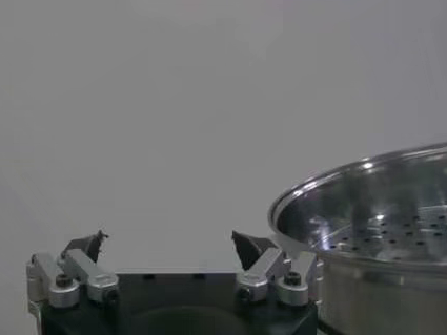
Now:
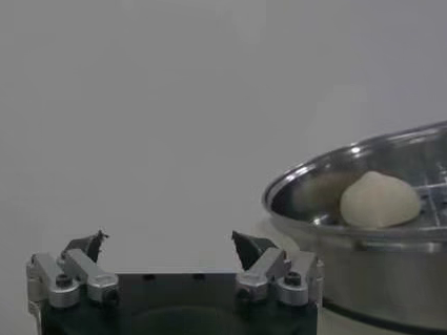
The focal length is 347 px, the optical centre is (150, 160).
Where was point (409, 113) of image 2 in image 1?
[427, 126]
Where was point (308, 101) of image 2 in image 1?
[321, 111]
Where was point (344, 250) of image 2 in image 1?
[352, 279]
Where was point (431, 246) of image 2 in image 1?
[446, 283]
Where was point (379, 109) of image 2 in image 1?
[395, 121]
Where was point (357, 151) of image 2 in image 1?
[369, 167]
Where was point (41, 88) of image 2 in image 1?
[47, 91]
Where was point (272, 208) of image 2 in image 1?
[278, 227]
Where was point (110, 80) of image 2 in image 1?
[117, 84]
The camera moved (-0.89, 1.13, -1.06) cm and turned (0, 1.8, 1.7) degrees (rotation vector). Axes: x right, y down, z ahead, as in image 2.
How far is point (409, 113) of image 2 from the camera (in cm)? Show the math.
In image 1: (427, 126)
Lens distortion: too large to triangulate
Estimated depth ~ 57.7 cm
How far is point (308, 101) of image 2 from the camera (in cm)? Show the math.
In image 1: (321, 111)
Lens distortion: small
Corrected for the turn = (321, 111) rotated by (0, -1.8, -1.7) degrees = (306, 107)
Disparity in y = 107 - 101 = 6 px, too small to triangulate
Estimated depth ~ 56.9 cm
